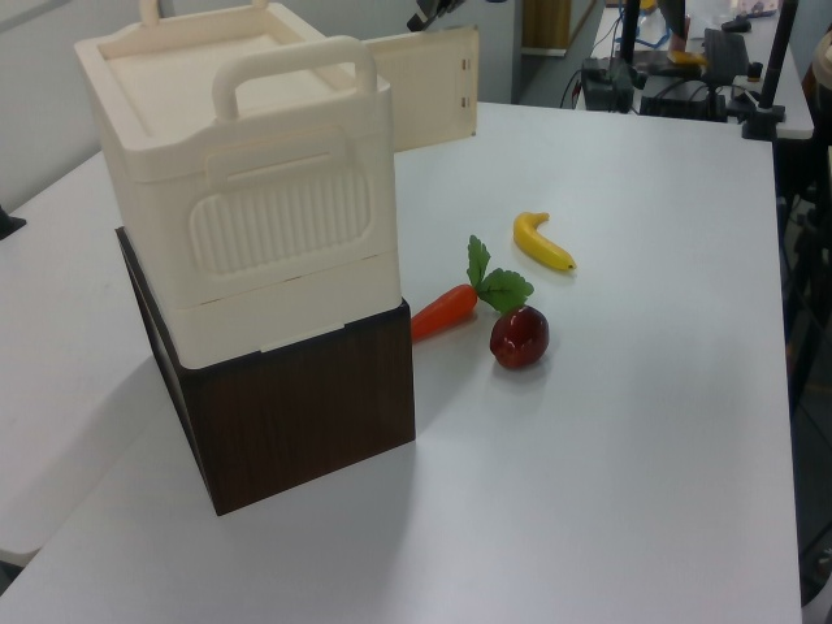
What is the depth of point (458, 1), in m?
1.05
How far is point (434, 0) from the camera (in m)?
0.99
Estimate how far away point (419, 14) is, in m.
1.06
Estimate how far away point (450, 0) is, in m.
1.03
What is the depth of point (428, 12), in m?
1.03
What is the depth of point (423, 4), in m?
1.03
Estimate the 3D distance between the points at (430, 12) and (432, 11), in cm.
0.3
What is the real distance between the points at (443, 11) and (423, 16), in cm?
2.9
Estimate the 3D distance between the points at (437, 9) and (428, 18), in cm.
2.5
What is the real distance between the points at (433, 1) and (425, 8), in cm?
3.7
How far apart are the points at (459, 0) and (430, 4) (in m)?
0.06
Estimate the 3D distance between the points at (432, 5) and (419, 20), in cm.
5.9
